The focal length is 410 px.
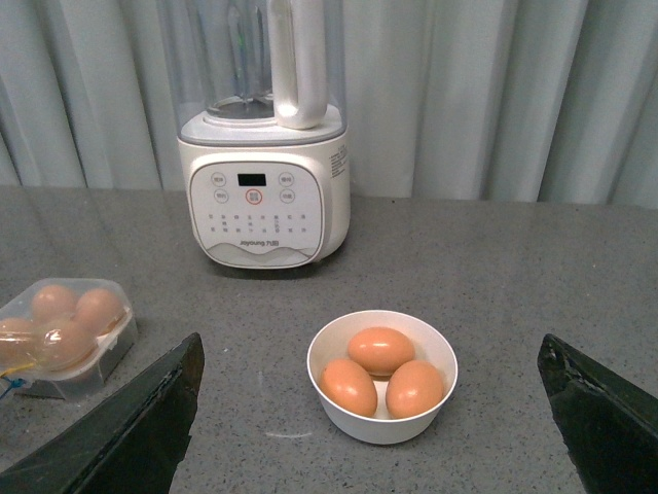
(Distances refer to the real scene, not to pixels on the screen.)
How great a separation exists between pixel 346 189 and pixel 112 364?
0.312 m

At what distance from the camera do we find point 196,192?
1.466 ft

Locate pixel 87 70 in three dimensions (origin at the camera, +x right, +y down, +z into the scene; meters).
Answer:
(-0.378, -0.285, 0.635)

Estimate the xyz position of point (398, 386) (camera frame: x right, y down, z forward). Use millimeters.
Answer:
(52, 102, 310)

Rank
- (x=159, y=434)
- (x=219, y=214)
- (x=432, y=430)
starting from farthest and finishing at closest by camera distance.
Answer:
(x=219, y=214) > (x=432, y=430) > (x=159, y=434)

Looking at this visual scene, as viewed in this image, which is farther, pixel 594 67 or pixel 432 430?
pixel 594 67

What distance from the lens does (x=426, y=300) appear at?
465 millimetres

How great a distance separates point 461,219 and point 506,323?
249 mm

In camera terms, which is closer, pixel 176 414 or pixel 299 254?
pixel 176 414

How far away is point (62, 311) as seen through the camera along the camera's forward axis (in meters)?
0.382

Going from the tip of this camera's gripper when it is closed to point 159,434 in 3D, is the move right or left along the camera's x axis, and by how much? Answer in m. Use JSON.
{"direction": "left", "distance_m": 0.041}

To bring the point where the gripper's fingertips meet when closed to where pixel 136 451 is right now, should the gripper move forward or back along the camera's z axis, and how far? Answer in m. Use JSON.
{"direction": "back", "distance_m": 0.028}

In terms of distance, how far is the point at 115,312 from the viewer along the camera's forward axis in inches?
15.33

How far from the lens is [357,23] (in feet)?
1.955

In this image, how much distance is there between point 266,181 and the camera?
0.431 metres

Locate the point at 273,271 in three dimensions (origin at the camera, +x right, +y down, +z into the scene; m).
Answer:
(-0.071, 0.024, 0.523)

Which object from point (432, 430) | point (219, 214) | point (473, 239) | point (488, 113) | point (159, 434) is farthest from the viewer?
point (488, 113)

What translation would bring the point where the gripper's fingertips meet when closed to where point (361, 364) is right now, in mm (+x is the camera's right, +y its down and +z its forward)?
(19, 73, 248)

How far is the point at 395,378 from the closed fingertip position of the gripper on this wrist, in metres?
0.235

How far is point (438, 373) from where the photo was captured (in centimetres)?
32.5

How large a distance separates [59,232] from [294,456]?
546 millimetres

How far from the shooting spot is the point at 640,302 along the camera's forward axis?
1.494 feet

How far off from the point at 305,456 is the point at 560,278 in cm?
37.7

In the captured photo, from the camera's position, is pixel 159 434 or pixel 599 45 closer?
pixel 159 434

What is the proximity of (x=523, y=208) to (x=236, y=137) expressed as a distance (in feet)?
1.594

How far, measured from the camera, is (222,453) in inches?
12.12

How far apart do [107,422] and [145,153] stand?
2.426 feet
